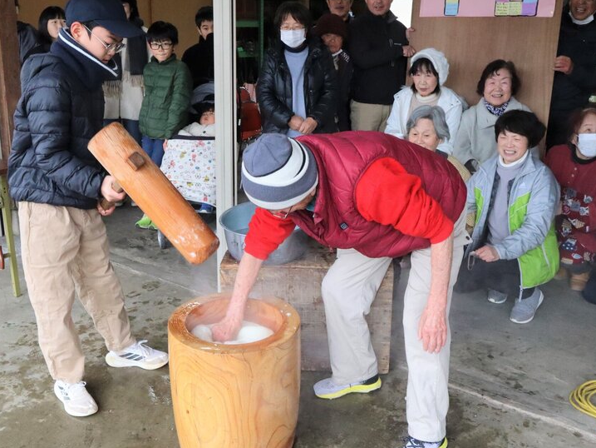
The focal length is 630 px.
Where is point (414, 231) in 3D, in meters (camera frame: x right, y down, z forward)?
(0.34, 0.02, 1.84)

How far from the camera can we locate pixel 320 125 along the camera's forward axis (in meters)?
3.81

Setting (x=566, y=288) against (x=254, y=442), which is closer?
(x=254, y=442)

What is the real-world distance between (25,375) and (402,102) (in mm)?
2463

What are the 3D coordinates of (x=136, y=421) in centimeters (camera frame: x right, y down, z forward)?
(-62, 76, 246)

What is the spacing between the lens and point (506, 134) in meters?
3.28

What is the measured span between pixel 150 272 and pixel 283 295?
138cm

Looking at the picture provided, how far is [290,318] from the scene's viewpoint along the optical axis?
7.03 feet

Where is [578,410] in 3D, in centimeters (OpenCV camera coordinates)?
(112, 74, 256)

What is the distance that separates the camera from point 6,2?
3.96 meters

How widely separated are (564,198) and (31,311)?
307 centimetres

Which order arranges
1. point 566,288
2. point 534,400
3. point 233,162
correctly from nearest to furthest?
1. point 534,400
2. point 233,162
3. point 566,288

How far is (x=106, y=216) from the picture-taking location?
16.1ft

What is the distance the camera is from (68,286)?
7.97ft

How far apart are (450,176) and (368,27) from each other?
7.48ft

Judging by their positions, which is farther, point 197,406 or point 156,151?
point 156,151

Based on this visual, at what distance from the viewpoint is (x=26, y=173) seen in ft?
7.54

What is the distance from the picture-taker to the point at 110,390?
2647 millimetres

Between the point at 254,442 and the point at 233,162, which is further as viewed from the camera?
the point at 233,162

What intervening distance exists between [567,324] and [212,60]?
9.97 feet

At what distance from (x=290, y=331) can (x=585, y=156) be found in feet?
7.87

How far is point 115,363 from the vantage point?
9.20ft

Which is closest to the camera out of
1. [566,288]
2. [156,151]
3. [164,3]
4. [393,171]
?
[393,171]
